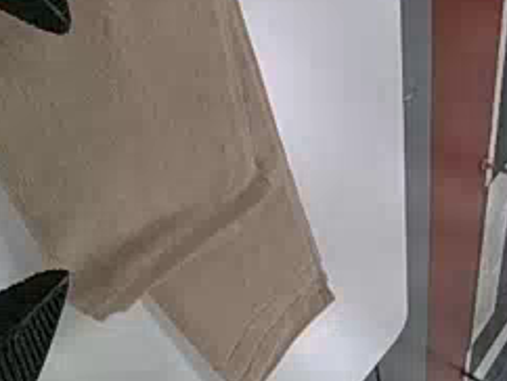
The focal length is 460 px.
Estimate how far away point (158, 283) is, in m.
0.36
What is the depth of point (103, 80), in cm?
26.8
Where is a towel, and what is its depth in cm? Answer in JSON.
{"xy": [120, 116], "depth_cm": 28.2}
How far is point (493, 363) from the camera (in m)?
5.56
